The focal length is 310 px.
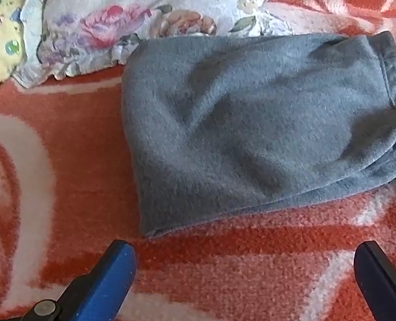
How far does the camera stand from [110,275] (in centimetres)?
9.6

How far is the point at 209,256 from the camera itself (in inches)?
9.41

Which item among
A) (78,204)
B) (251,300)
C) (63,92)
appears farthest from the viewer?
(63,92)

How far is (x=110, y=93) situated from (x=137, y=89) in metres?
0.109

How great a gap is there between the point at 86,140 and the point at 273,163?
0.216 m

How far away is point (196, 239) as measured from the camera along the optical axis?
0.820 ft

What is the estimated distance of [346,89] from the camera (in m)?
0.286

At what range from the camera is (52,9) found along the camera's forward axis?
1.411 ft

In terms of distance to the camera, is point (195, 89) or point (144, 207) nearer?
point (144, 207)

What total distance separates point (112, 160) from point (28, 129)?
151mm

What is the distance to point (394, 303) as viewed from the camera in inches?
2.67

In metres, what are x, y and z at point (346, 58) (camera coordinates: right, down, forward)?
(0.161, -0.115, 0.303)

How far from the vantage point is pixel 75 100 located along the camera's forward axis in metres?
0.393

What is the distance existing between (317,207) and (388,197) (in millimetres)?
74

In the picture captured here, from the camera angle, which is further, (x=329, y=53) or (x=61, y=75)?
(x=61, y=75)

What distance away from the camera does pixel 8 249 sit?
0.251 m

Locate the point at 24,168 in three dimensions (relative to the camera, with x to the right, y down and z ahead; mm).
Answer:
(-206, 10, 324)
